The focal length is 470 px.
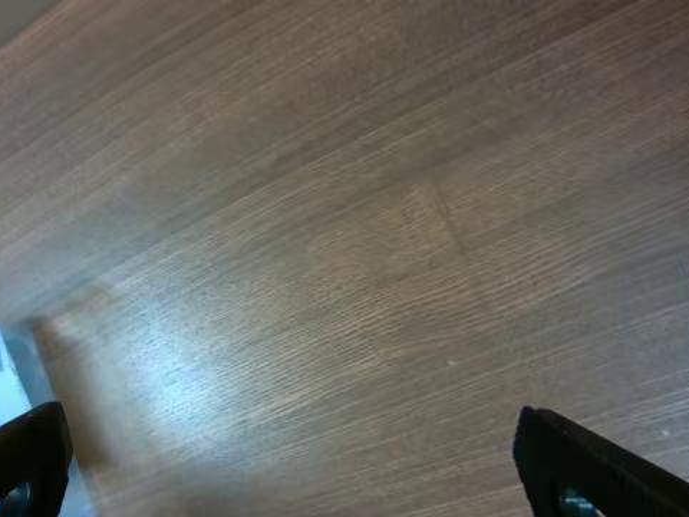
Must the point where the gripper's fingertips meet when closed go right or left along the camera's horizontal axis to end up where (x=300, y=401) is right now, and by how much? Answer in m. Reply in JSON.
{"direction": "left", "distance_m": 0.022}

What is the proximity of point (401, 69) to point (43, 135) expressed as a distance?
0.297m

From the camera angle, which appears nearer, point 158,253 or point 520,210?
point 520,210

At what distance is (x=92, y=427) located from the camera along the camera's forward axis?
0.346 m

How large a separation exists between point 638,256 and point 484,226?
8.7cm

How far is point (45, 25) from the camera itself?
1.235 feet

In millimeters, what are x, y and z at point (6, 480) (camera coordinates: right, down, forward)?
(-54, 35, 69)

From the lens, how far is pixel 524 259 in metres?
0.298

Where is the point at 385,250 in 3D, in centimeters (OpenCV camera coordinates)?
(2.6, -0.5, 31.4)

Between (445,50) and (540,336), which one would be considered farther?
(445,50)

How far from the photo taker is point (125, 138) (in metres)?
0.355

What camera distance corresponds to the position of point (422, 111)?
314 millimetres

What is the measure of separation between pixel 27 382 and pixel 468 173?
0.358 metres

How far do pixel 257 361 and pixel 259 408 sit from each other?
33 mm

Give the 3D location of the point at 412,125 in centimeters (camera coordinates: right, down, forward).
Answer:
(4.5, -8.9, 31.5)

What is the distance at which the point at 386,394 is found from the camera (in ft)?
1.010

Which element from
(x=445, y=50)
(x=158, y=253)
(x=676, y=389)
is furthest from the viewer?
(x=158, y=253)

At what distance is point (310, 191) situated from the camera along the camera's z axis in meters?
0.325

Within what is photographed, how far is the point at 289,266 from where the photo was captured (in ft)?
1.066

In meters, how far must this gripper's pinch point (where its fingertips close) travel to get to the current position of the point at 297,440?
0.241

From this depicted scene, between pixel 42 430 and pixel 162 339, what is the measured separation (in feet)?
0.899

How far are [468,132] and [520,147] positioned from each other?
0.108 feet

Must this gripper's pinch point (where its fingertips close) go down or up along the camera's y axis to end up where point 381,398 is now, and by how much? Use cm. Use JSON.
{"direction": "down", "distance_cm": 5.7}

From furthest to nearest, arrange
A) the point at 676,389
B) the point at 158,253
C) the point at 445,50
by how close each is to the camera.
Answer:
the point at 158,253, the point at 445,50, the point at 676,389

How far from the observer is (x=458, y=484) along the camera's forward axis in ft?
0.974

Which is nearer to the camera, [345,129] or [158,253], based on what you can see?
[345,129]

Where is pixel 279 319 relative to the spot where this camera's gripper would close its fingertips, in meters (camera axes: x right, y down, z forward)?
(-0.038, 0.008, 0.230)
